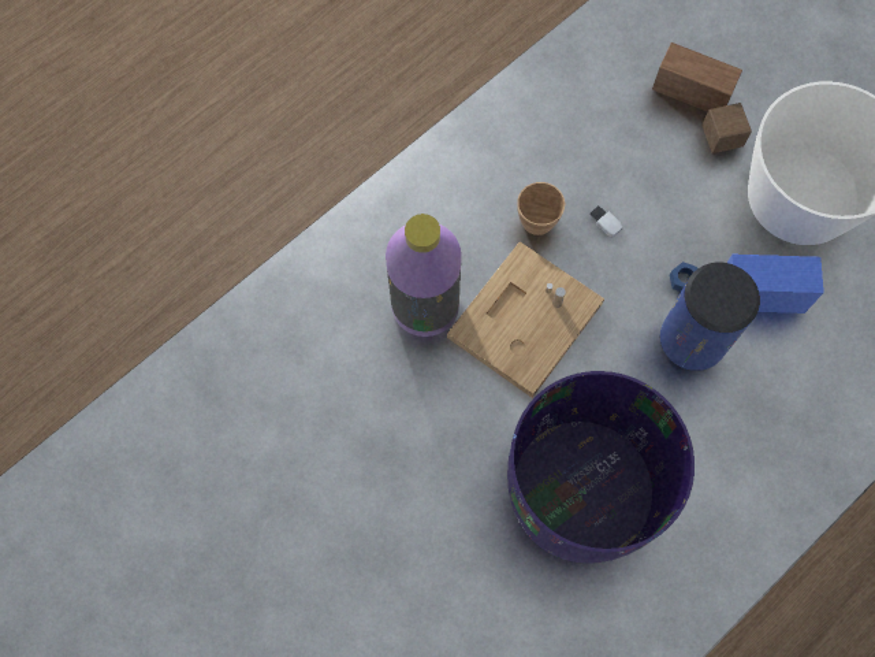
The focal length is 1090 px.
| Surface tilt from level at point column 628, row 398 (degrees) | 88 |
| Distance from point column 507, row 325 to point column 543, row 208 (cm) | 13 |
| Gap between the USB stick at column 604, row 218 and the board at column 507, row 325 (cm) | 6 |
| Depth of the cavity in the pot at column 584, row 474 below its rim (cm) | 13 |
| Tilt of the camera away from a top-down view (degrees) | 19 |
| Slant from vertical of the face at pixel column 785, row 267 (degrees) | 90 |
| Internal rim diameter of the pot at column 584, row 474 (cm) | 15 |
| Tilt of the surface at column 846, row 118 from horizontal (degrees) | 80 |
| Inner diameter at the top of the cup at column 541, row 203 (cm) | 4 |
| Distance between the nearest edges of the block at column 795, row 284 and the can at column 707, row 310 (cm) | 1 |
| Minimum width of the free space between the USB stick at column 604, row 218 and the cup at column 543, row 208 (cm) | 3 |
